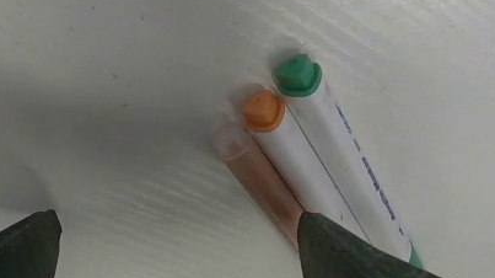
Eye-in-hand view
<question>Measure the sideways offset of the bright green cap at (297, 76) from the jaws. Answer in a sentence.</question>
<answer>Laterally, the bright green cap at (297, 76) lies away from the gripper tips by 3.4 cm right.</answer>
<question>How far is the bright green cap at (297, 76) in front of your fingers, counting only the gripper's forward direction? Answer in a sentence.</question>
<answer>The forward distance from the fingertips along the gripper's pointing direction to the bright green cap at (297, 76) is 2.2 cm.</answer>
